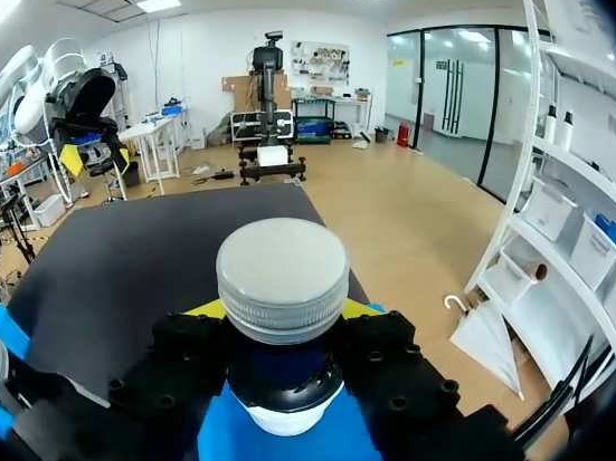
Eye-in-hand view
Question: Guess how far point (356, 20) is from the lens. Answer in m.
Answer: 3.094 m

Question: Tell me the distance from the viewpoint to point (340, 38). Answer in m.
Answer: 3.278 m

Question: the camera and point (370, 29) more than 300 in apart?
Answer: nope

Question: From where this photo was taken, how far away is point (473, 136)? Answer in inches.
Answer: 101.6 in

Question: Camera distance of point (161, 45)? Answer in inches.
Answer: 96.6 in

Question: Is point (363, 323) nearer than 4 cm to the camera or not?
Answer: nope

